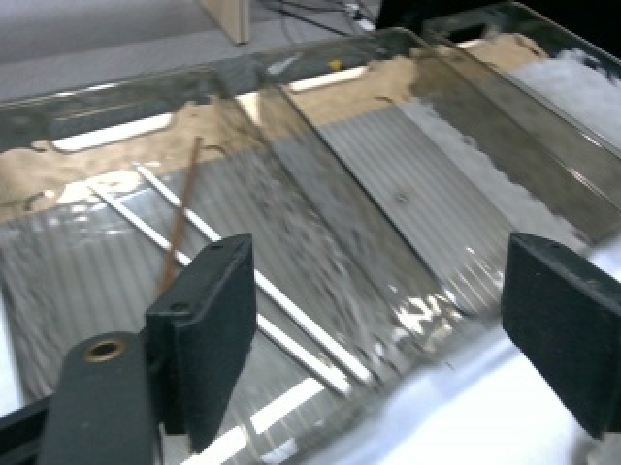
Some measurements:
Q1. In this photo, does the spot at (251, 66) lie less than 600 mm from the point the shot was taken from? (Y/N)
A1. Y

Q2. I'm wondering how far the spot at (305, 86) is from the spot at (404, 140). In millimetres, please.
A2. 106 mm

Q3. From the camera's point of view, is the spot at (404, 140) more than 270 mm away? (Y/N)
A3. Y

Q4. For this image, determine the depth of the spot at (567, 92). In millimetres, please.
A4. 451 mm

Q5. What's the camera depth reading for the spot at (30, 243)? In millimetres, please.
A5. 290 mm

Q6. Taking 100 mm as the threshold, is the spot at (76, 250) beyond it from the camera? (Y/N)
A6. Y

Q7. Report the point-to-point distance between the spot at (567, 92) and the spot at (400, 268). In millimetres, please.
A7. 363 mm

